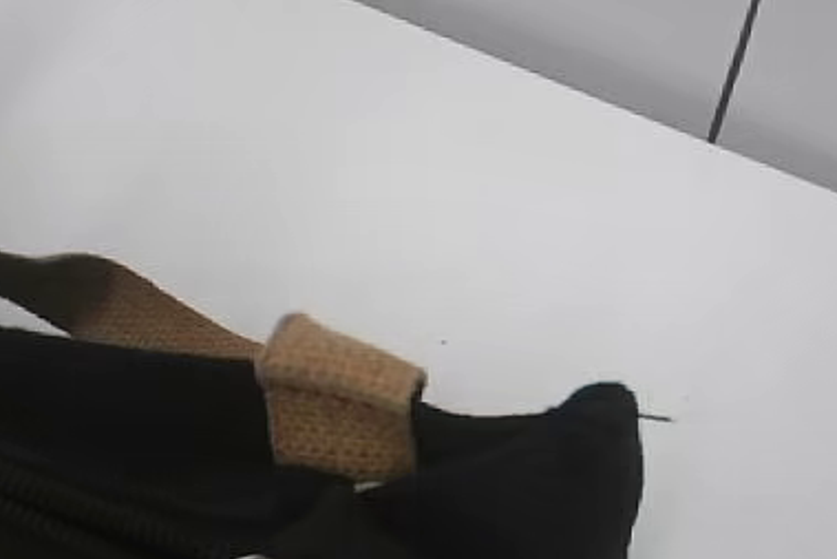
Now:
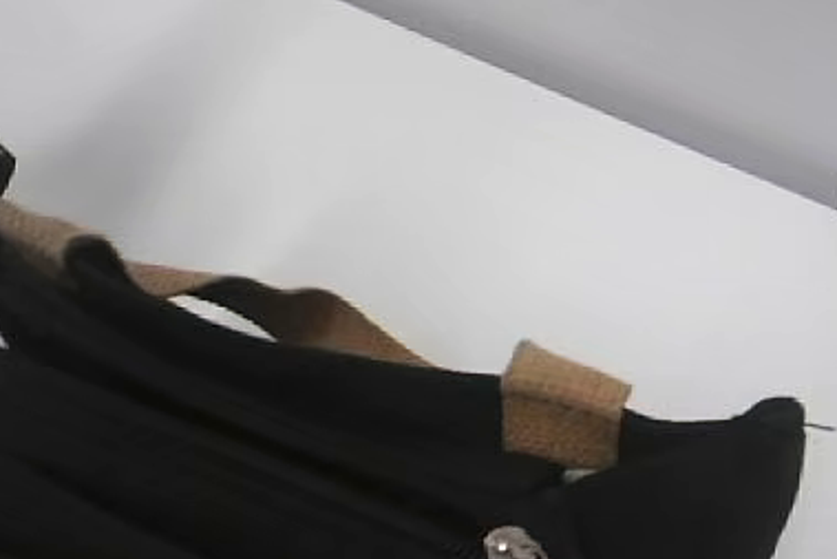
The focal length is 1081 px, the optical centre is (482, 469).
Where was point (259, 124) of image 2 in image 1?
[56, 71]
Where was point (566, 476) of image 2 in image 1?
[356, 490]
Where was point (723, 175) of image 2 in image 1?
[580, 109]
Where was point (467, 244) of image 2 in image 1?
[300, 198]
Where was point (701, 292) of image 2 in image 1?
[561, 240]
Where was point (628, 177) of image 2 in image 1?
[476, 116]
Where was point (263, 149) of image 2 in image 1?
[62, 99]
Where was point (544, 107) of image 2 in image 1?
[380, 40]
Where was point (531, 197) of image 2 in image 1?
[370, 142]
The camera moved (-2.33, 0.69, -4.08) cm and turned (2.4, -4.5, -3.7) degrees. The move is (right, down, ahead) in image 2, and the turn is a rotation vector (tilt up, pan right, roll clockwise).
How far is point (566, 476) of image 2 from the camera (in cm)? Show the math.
In image 1: (356, 490)
Lens distortion: small
Without the rotation = (356, 490) rotated by (-2.4, 4.5, 3.7) degrees = (439, 530)
Shift in x = 439 − 566 = -127 px
Pixels from centre = 439 − 482 = -43 px
Depth = (focal length × move right − pixels from centre × move ahead) / shift = (1081 × (-2.33) − (-43) × (-4.08)) / (-127) = (-2518.73 − 175.44) / (-127) = -2694.17 / (-127) = 21.2 cm
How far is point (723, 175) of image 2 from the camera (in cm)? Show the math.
In image 1: (580, 109)
Lens distortion: small
Without the rotation = (580, 109) rotated by (-2.4, 4.5, 3.7) degrees = (686, 165)
Shift in x = 686 − 723 = -37 px
Pixels from centre = 686 − 482 = 204 px
Depth = (focal length × move right − pixels from centre × move ahead) / shift = (1081 × (-2.33) − 204 × (-4.08)) / (-37) = (-2518.73 − (-832.32)) / (-37) = -1686.41 / (-37) = 45.6 cm
